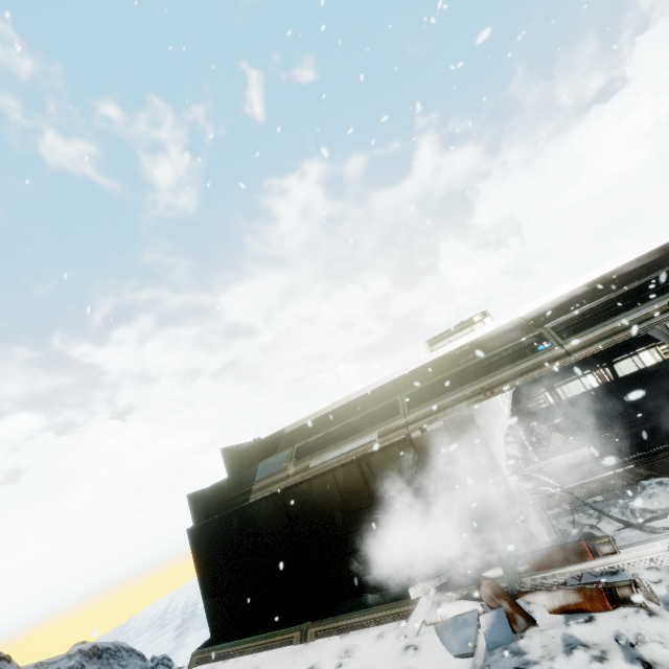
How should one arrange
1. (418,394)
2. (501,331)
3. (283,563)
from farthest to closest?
(418,394) > (501,331) > (283,563)

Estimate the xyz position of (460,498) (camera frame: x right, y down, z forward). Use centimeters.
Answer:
(259, 336, 688)

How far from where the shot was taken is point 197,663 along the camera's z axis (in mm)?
8039

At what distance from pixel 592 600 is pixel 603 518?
2.13 metres

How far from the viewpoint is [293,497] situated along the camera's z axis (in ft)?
27.3

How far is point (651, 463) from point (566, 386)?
4605 mm

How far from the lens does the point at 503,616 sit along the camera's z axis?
4895 millimetres

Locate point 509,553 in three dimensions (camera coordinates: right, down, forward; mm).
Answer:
(3042, 3805, 5812)

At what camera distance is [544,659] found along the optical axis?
12.7 feet

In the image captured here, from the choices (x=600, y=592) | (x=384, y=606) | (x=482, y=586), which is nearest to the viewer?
(x=600, y=592)

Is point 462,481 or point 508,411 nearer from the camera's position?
point 508,411

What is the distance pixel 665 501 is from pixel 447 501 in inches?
141

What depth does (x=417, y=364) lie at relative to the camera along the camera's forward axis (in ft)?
34.4

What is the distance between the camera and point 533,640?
14.2 feet

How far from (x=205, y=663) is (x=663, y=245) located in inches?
583

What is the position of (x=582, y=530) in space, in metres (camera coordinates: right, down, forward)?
(4.17, 3.30, 5.62)

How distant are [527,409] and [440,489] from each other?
7.11 m

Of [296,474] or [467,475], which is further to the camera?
[296,474]

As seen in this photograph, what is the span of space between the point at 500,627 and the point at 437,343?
9.13m

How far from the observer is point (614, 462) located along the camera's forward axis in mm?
9914

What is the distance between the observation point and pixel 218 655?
7.82 m

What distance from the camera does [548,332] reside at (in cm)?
724

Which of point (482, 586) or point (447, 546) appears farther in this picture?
point (447, 546)
